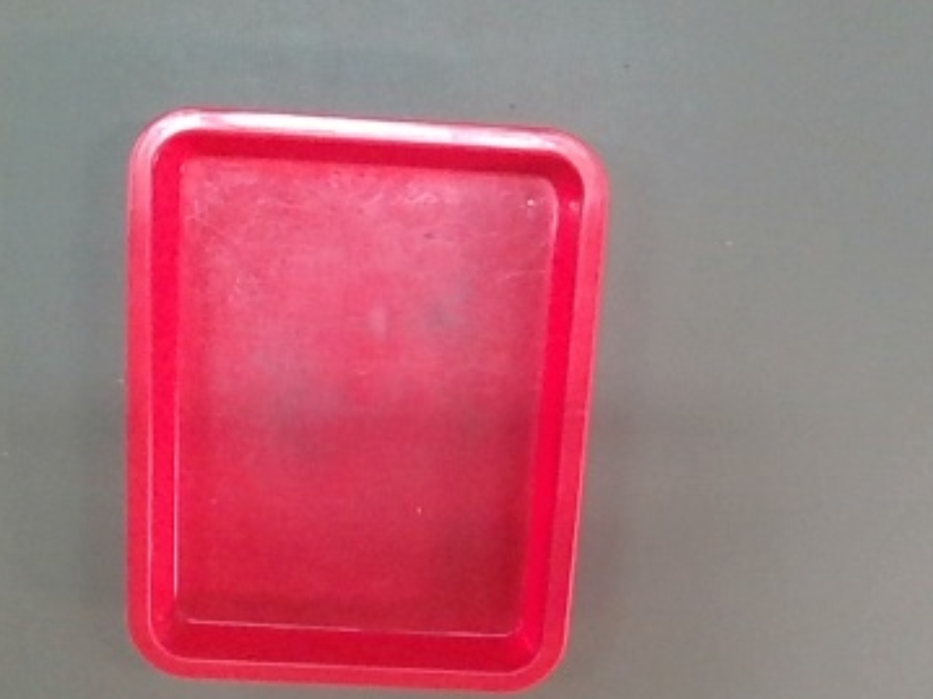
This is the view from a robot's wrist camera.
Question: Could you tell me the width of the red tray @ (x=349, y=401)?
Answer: 26.6 centimeters

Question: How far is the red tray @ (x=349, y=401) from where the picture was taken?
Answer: 60.3 centimeters

